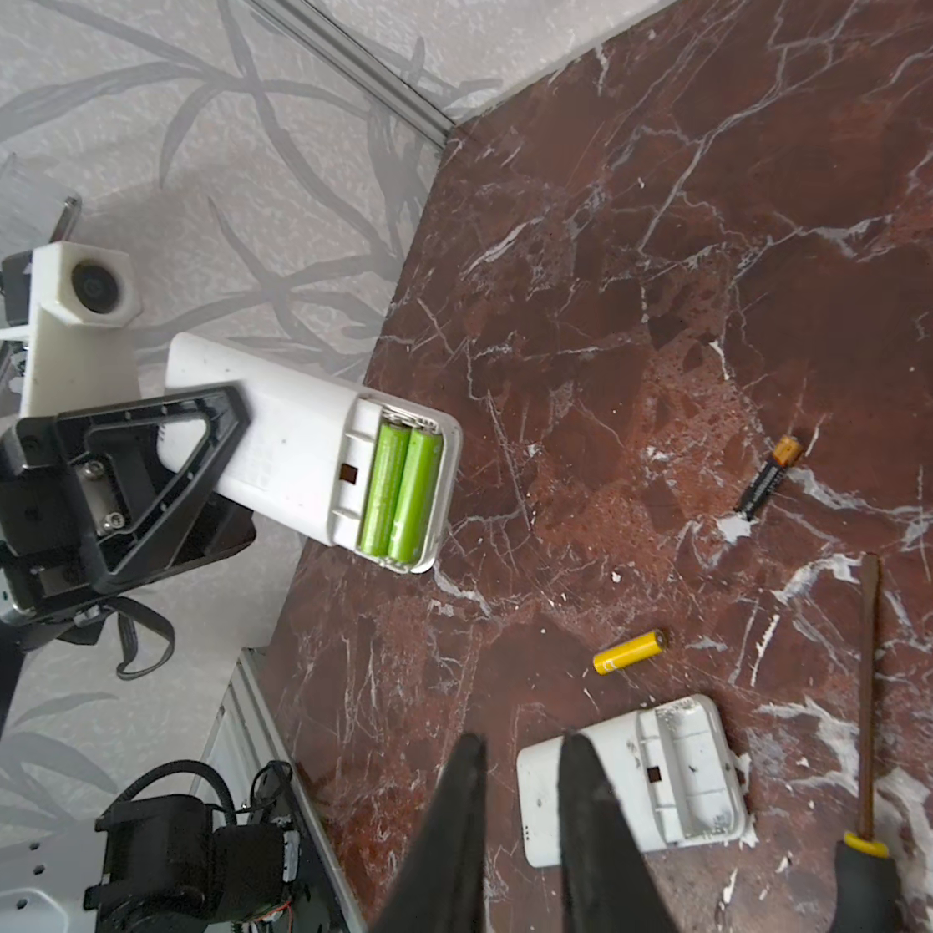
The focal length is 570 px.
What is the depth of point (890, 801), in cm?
20.9
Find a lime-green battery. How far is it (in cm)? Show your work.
Location: (420, 471)
Endpoints: (402, 564), (428, 432)
Apparent size = sqrt((428 - 402)^2 + (564 - 432)^2) = 135 px
True size: about 4.2 cm
Depth = focal length * true size / apparent size = 570 * 4.2 / 135 = 17.7 cm
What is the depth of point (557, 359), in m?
0.434
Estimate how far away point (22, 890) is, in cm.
36.9
